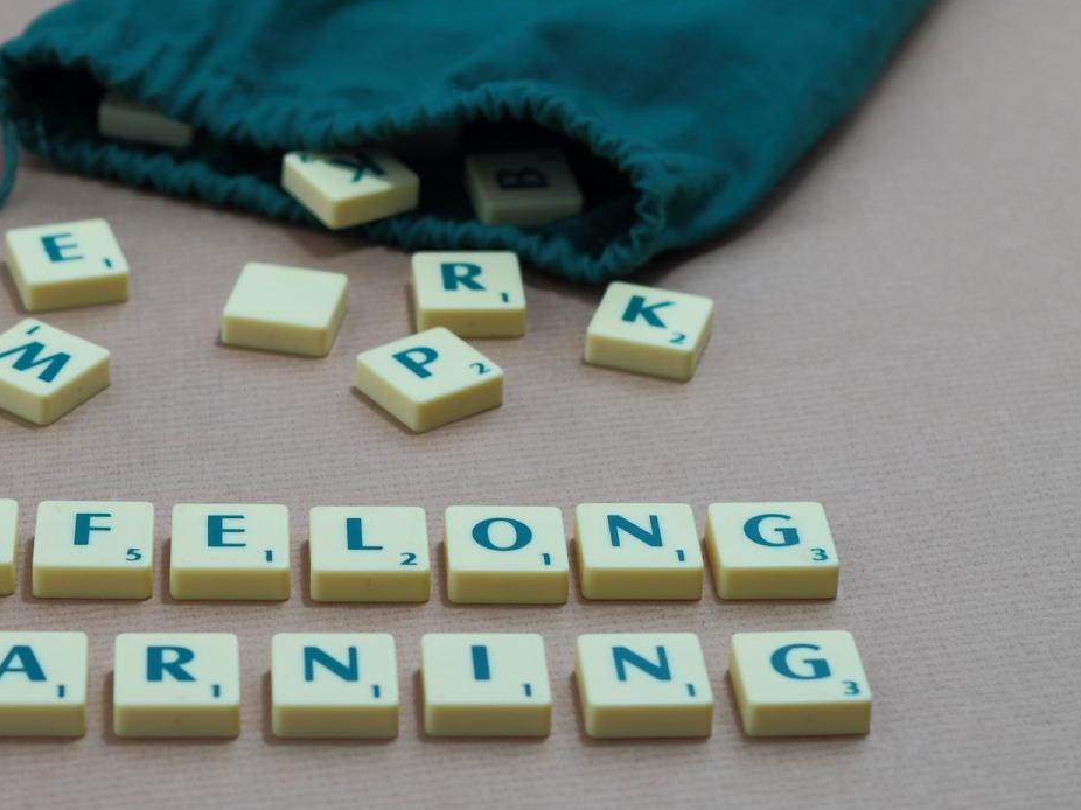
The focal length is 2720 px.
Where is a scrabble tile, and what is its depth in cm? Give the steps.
Position in the image: (429, 378)
Endpoints: (356, 374), (501, 385)
Apparent span = √((501 − 356)² + (385 − 374)²) = 145 px
Actual span ≈ 2.4 cm
Distance from the camera = focal length × actual span ÷ apparent span = 2720 × 2.4 ÷ 145 = 45.0 cm
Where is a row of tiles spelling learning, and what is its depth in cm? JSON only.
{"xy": [298, 683], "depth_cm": 39.4}
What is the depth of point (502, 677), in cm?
39.6
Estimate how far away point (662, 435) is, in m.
0.443
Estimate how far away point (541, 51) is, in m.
0.478
